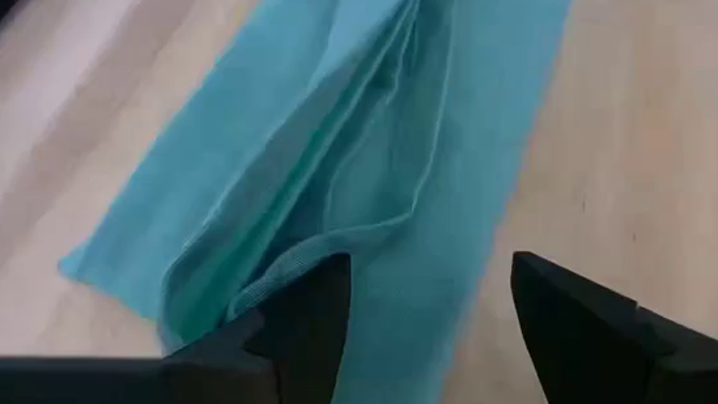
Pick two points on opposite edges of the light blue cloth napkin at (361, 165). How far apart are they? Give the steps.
Physical size ≈ 12.2 cm
Edges: (187, 106), (500, 213)
Size in pixels = sqrt((500 - 187)^2 + (213 - 106)^2) = 331 px
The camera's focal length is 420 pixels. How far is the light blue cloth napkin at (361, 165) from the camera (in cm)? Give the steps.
Depth = focal length * physical size / size in pixels = 420 * 12.2 / 331 = 15.5 cm
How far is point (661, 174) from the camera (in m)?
0.149
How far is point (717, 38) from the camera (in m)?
0.172
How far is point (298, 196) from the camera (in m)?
0.137
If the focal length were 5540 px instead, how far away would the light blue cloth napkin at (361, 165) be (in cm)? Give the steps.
Depth = focal length * physical size / size in pixels = 5540 * 12.2 / 331 = 204.2 cm
